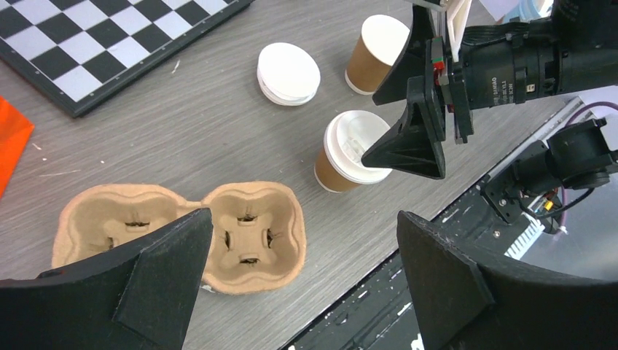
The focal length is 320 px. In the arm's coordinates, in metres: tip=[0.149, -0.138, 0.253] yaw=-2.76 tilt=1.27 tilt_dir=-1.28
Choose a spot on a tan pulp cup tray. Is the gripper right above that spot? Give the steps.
Tan pulp cup tray: at (114, 213)
Going straight down, the gripper lands at: (250, 263)
Error right in the image ≈ -0.132 m
Error up in the image ≈ 0.039 m
Image right, in the arm's axes = (cos(yaw), sin(yaw)) = (cos(-2.76), sin(-2.76)) = (-0.928, -0.372)
Image up, in the arm's axes = (-sin(yaw), cos(yaw)) = (0.372, -0.928)
Move = error right * image right + error up * image up = -0.132 * (-0.928, -0.372) + 0.039 * (0.372, -0.928) = (0.137, 0.013) m
Target = tip + move = (0.149, -0.138) + (0.137, 0.013) = (0.286, -0.125) m
Length of the move = sqrt(0.137^2 + 0.013^2) = 0.138 m
Lined up (within 0.02 m)? 0.138 >= 0.02, so no
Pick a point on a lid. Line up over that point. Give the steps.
Lid: at (288, 68)
Going straight down, the gripper lands at: (250, 263)
Error right in the image ≈ 0.036 m
Error up in the image ≈ 0.270 m
Image right, in the arm's axes = (cos(yaw), sin(yaw)) = (cos(-2.76), sin(-2.76)) = (-0.928, -0.372)
Image up, in the arm's axes = (-sin(yaw), cos(yaw)) = (0.372, -0.928)
Move = error right * image right + error up * image up = 0.036 * (-0.928, -0.372) + 0.270 * (0.372, -0.928) = (0.067, -0.264) m
Target = tip + move = (0.149, -0.138) + (0.067, -0.264) = (0.216, -0.402) m
Length of the move = sqrt(0.067^2 + (-0.264)^2) = 0.272 m
Already lined up (within 0.02 m)? 0.272 >= 0.02, so no
